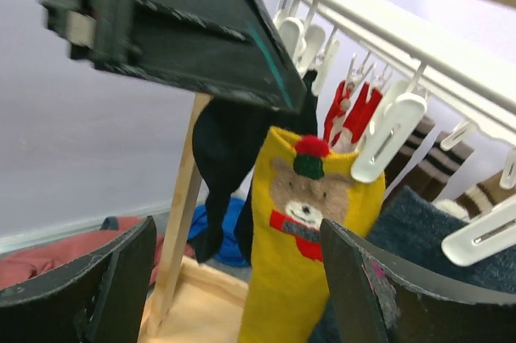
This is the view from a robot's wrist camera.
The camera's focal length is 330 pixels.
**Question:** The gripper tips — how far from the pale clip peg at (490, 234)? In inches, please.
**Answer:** 4.5 in.

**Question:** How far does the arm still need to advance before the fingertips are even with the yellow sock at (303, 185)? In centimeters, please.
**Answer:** 5.0 cm.

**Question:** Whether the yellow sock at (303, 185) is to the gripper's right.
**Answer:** Yes.

